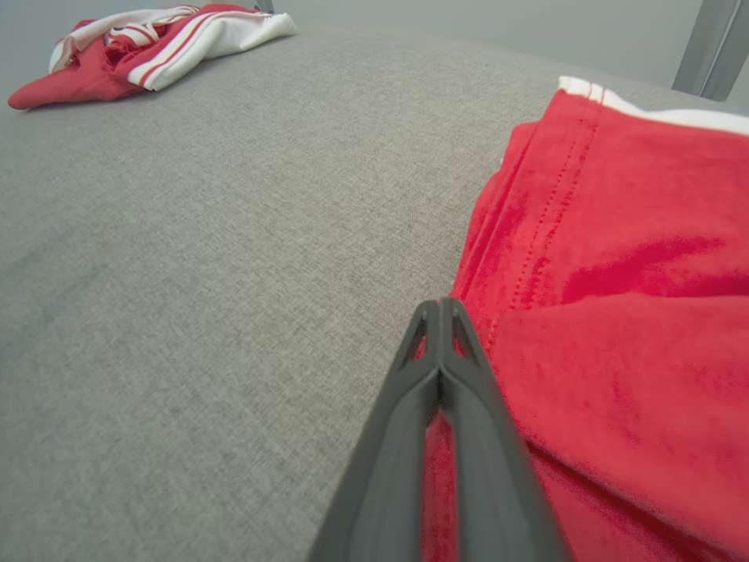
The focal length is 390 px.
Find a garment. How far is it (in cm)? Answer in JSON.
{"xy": [129, 51], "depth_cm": 29.7}
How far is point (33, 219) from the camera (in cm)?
21.1
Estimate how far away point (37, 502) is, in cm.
11.8
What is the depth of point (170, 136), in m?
0.249
